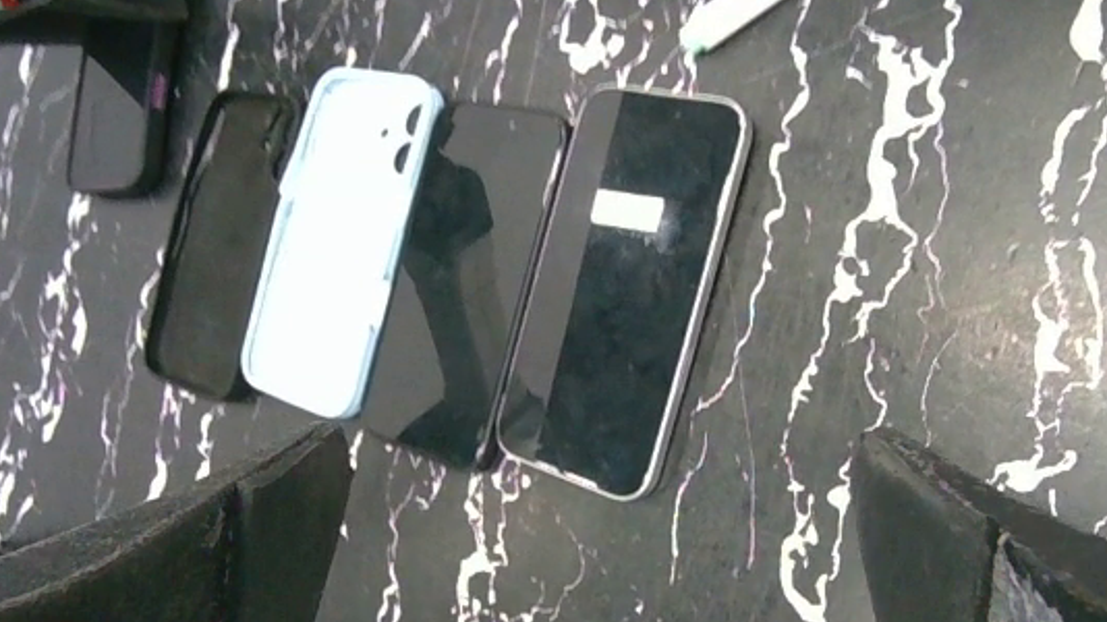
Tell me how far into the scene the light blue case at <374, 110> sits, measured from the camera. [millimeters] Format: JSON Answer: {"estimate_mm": 406}
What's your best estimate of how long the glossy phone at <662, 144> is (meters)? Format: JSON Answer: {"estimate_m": 0.145}
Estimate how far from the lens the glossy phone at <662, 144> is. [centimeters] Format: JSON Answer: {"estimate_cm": 32.8}
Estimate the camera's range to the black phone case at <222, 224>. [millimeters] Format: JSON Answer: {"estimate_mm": 446}
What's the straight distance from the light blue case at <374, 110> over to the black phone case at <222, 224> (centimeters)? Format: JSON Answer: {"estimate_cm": 10.7}
